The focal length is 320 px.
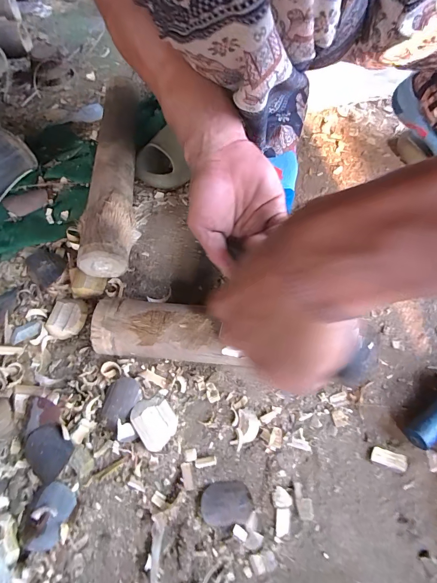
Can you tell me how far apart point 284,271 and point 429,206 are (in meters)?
0.059

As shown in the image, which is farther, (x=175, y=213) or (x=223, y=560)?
(x=175, y=213)

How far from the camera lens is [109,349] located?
15.79 inches

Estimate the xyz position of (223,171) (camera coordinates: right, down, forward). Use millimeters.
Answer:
(4, -102, 275)

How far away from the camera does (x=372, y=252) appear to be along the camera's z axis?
0.417 ft

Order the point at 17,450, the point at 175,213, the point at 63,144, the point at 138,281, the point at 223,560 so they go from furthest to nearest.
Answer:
1. the point at 63,144
2. the point at 175,213
3. the point at 138,281
4. the point at 17,450
5. the point at 223,560

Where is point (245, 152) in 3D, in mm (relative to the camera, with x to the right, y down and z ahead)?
(23, -119, 277)

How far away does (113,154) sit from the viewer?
0.489 m

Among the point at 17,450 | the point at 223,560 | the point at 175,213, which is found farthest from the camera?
the point at 175,213

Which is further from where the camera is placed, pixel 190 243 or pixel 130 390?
pixel 190 243

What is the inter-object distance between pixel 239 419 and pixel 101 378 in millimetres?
175

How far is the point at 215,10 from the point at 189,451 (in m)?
0.384

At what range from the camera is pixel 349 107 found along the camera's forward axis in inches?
24.70

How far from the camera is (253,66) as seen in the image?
20.4cm

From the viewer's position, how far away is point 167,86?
0.289 m

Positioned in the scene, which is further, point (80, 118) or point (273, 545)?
point (80, 118)

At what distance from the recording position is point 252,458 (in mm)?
361

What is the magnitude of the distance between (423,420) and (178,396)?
10.65 inches

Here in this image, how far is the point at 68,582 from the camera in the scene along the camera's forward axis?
1.045 ft

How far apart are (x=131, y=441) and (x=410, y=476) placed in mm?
302

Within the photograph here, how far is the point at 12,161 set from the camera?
1.635ft

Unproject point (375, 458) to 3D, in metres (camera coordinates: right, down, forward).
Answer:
(0.169, 0.180, 0.349)

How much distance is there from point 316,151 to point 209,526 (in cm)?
57.9
